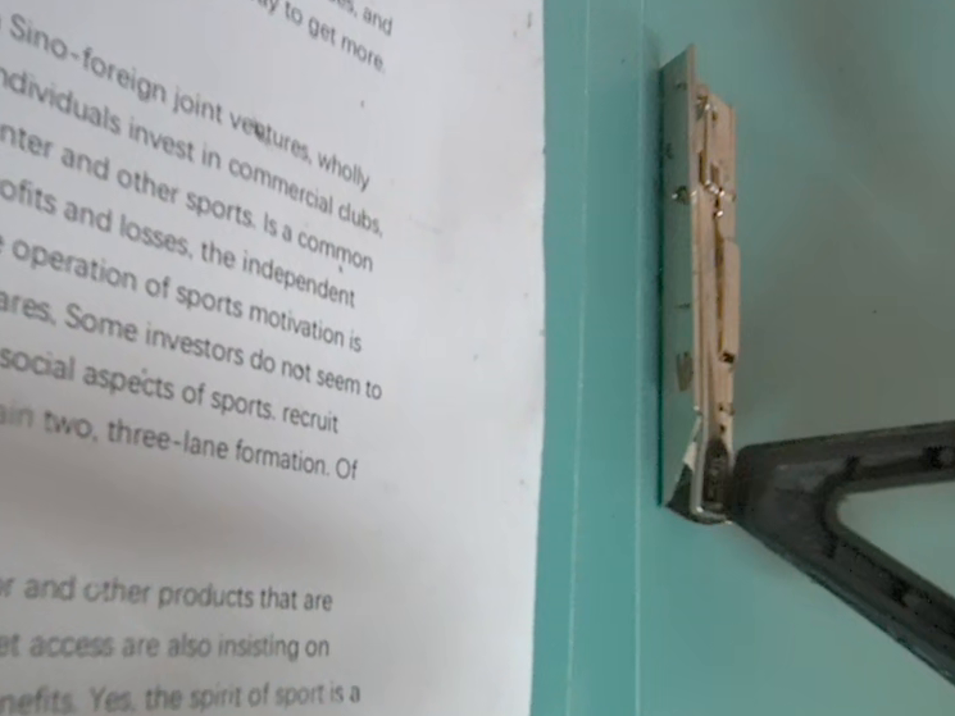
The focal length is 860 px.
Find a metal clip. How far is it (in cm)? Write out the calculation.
Position in the image: (696, 121)
Edge pixels: (699, 82), (699, 521)
Size in the image = 521 - 82 = 439 px
Physical size ≈ 9.2 cm
Distance from the camera = focal length * physical size / size in the image = 860 * 9.2 / 439 = 18.0 cm
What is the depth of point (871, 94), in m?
0.270
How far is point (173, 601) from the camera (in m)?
0.114
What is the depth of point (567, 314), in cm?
16.8
